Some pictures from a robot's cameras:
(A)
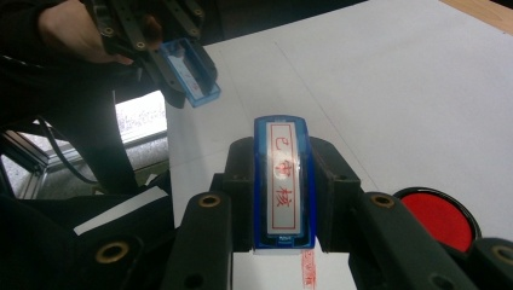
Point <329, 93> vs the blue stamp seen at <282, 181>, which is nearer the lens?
blue stamp seen at <282, 181>

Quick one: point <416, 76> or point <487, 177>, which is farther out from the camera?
point <416, 76>

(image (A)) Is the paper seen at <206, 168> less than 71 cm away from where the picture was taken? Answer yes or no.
Yes.

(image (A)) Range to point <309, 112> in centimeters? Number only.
33.3

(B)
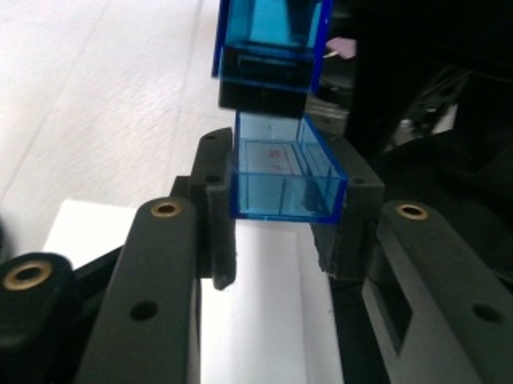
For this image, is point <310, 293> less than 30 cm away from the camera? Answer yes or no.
Yes.

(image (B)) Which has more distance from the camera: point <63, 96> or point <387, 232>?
point <63, 96>

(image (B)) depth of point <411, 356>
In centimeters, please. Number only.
6.6

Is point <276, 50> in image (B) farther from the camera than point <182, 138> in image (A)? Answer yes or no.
No.

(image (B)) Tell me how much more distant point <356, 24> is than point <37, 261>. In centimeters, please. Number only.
25.5

